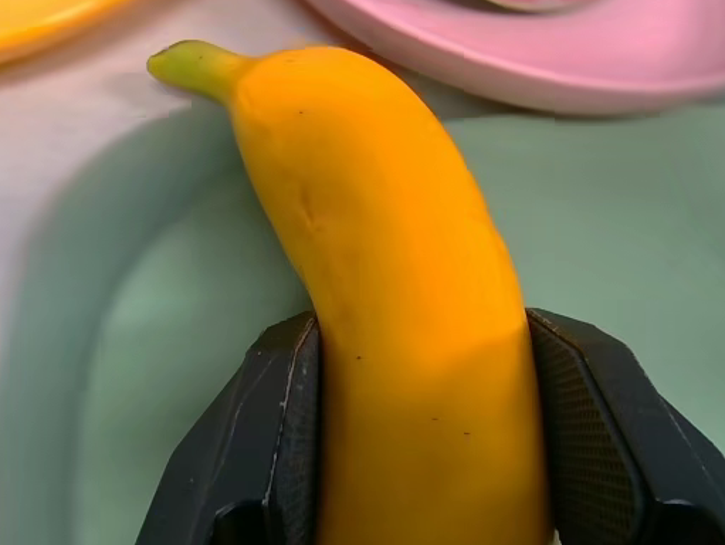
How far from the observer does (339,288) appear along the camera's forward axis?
93 mm

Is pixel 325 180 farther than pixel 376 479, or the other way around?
pixel 325 180

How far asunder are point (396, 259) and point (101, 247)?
6.9cm

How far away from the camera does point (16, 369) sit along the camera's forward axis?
108 mm

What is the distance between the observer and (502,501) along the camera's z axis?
0.252 feet

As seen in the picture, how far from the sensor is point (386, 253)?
9.2 centimetres

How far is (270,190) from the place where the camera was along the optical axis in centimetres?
11.1

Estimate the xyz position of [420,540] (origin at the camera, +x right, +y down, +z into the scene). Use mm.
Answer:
(8, 36, 75)

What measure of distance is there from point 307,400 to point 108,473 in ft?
0.151

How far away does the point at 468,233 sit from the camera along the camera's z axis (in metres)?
0.095

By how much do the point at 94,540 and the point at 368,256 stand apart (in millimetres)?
68

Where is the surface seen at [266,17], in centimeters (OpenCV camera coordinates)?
(-2.8, -7.3, 16.0)

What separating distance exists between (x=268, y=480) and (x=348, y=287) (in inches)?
1.46

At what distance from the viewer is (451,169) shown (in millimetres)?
102

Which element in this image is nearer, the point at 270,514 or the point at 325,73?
the point at 270,514

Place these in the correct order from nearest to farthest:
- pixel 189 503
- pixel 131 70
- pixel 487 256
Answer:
pixel 189 503, pixel 487 256, pixel 131 70

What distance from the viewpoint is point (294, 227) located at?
0.343 feet

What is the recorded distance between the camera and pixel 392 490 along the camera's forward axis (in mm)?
78

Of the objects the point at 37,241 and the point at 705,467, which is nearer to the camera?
the point at 705,467

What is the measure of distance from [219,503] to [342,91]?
7.6 centimetres

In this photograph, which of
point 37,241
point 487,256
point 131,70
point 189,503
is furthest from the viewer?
point 131,70

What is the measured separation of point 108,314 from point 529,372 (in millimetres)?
83

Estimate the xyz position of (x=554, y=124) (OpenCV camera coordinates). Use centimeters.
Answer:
(5.5, -4.3, 16.0)
